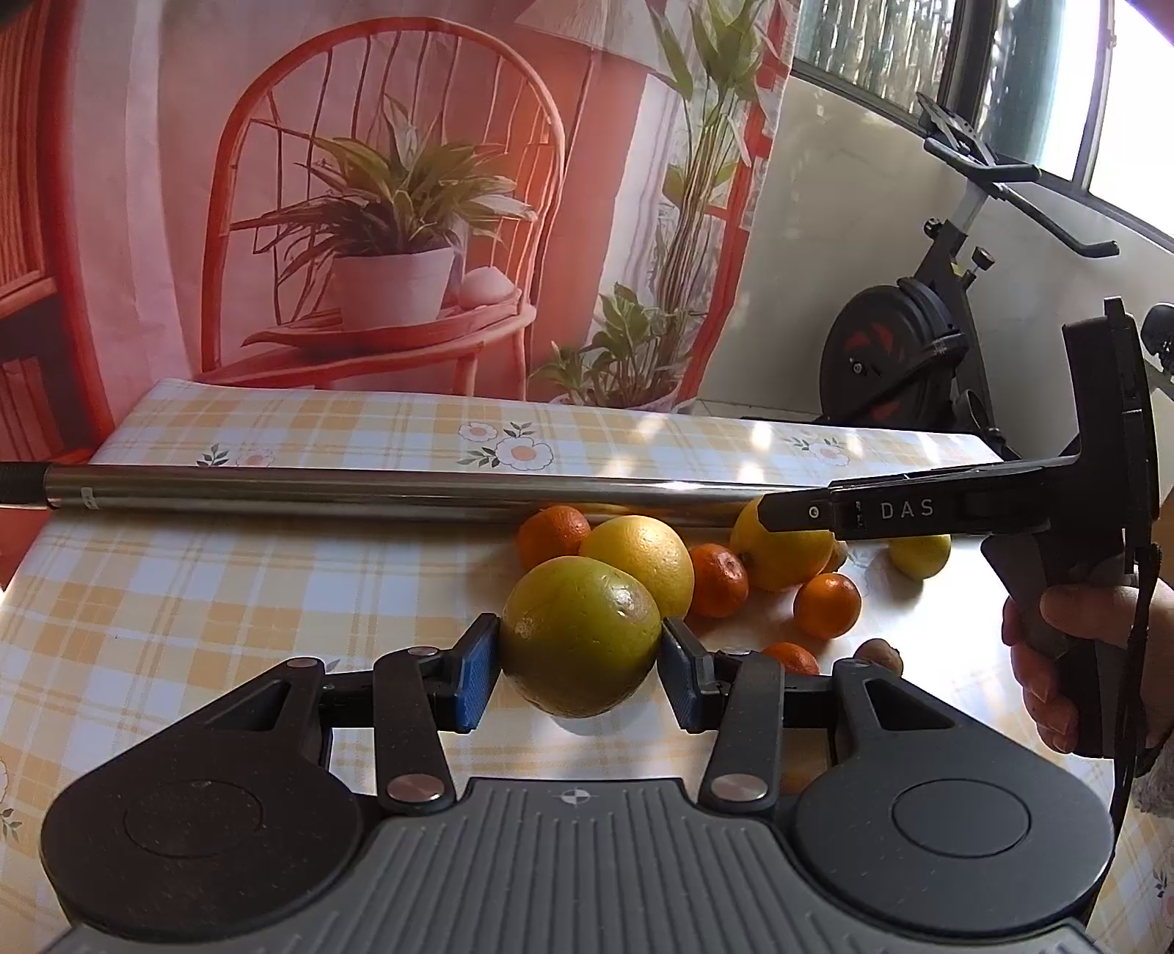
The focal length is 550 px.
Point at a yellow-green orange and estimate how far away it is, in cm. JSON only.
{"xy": [580, 624], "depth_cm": 12.6}
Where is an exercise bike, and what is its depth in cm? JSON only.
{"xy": [902, 356], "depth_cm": 109.5}
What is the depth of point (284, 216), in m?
0.396
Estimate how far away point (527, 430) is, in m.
0.390
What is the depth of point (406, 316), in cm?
54.8
